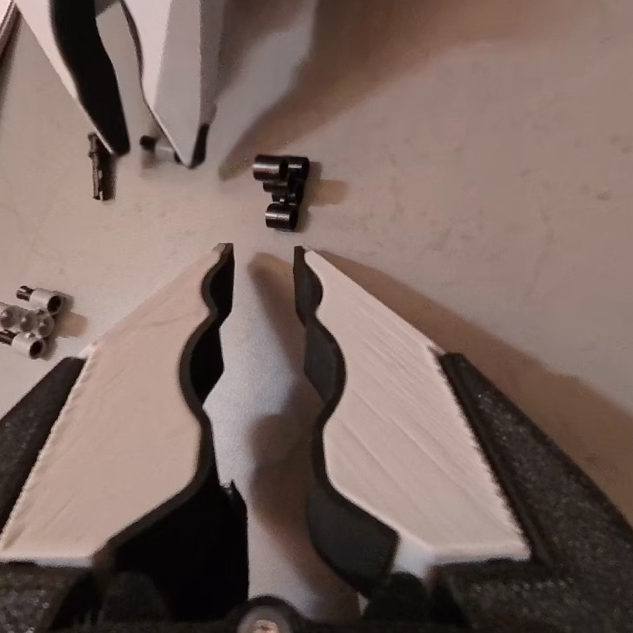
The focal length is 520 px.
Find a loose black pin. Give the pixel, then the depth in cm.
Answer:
[100,174], 17.5 cm

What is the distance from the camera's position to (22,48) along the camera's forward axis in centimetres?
20.2

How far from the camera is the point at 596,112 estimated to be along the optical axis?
145mm

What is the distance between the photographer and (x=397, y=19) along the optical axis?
0.539ft

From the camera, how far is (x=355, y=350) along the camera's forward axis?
97 mm

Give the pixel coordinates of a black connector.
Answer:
[283,191]

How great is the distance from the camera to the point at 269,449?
0.148 metres

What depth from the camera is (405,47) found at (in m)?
0.162

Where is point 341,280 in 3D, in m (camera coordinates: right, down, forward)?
(0.005, -0.008, 0.118)

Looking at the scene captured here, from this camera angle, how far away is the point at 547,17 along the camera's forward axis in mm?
153

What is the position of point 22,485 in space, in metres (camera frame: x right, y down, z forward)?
(-0.040, 0.023, 0.068)

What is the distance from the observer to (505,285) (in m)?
0.142

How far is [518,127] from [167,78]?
0.318 ft
